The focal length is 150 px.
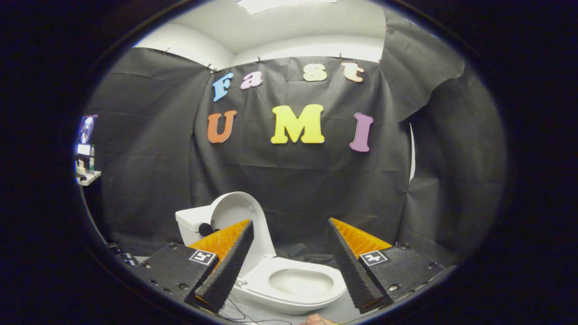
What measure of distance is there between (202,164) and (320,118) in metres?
1.15

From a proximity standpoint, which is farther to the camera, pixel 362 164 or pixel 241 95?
pixel 241 95

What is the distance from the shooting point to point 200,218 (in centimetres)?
36.1

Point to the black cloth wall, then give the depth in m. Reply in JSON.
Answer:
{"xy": [294, 180], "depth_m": 1.059}

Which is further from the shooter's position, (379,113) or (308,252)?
(308,252)

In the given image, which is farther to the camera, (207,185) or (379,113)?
(207,185)

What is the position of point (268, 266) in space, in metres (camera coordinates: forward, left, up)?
(0.479, 0.108, -0.523)

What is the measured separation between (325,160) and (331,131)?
23.5cm

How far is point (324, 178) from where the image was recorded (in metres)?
1.01

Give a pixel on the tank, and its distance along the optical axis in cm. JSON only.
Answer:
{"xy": [192, 223], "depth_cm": 31.9}

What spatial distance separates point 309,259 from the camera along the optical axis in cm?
102.0

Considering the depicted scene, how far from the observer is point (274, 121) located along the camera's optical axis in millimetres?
1058

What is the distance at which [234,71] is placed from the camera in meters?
1.17

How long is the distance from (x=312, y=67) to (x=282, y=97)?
449 mm

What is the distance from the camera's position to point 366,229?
2.924 ft

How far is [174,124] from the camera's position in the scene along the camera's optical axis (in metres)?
0.95

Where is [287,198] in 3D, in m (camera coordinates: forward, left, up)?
(1.081, 0.044, -0.301)

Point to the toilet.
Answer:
[289, 282]

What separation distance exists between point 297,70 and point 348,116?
26.74 inches

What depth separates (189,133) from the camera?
114.2 centimetres
